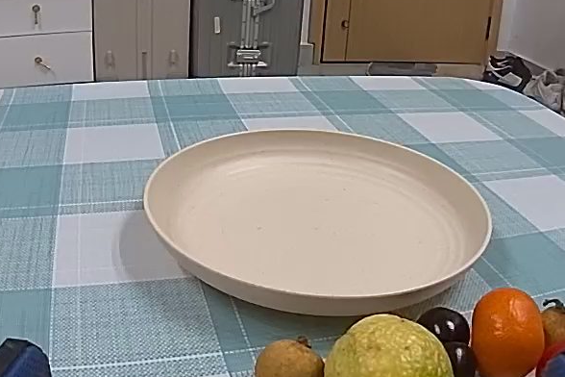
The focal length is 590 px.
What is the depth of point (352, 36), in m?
2.708
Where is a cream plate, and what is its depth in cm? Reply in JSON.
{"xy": [287, 220], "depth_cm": 41.4}
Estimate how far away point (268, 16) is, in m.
1.919
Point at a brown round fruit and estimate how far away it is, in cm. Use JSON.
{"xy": [287, 372], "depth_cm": 25.2}
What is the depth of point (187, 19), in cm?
191.5
